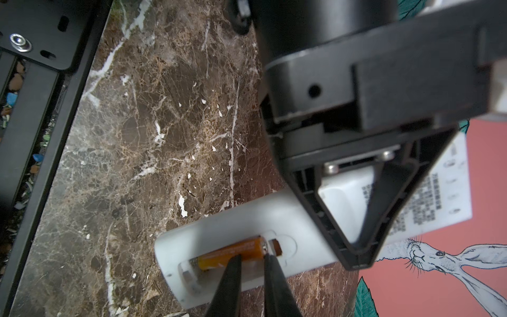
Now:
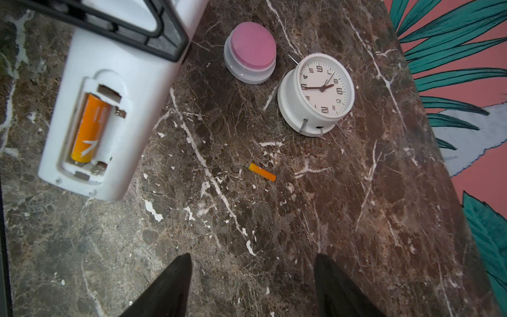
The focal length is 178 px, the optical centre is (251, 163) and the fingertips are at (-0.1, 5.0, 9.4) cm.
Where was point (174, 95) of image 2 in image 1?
[235, 123]
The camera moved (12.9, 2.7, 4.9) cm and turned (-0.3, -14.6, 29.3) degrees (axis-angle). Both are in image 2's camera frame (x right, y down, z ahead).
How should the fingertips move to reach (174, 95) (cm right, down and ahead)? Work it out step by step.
Same point in image 1: (235, 123)
Lens distortion: small
With the camera's turn undone = (235, 123) rotated by (0.3, 14.6, -29.3) degrees = (261, 124)
Parallax in x = 261 - 174 = 87 px
Pixels from centre = 261 - 251 = 10 px
Depth = (focal length * move right - pixels from centre * move ahead) / parallax = (178 * 12.9 - 10 * 4.9) / 87 = (2296.2 - 49) / 87 = 2247.2 / 87 = 25.8 cm
Right of the camera ≈ -11.1 cm
Down from the camera ≈ -9.3 cm
Offset = (right, down, depth) - fingertips = (-11.1, -9.3, 25.8) - (-0.1, 5.0, 9.4) = (-11.0, -14.3, 16.4) cm
Would the fingertips close on that exact spot? no
